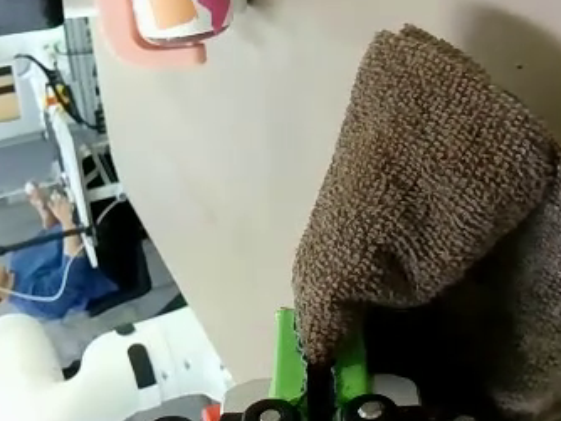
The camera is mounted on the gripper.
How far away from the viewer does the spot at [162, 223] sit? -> 24.1 inches
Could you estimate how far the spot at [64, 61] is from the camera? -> 73.7 inches
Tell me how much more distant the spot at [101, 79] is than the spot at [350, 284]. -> 24.2 inches
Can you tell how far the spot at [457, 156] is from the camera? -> 4.4 inches
